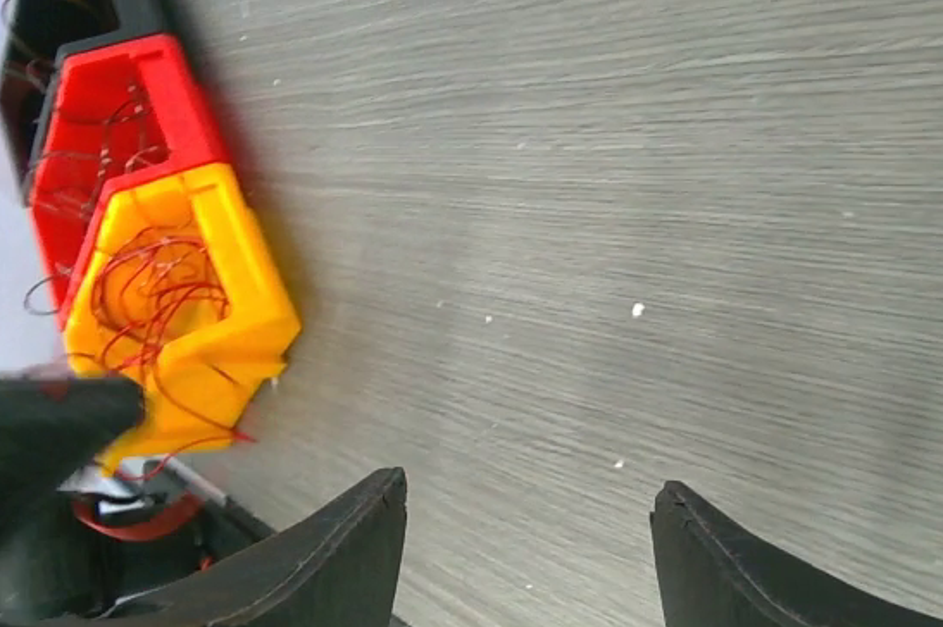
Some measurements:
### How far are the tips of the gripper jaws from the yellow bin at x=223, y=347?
296 mm.

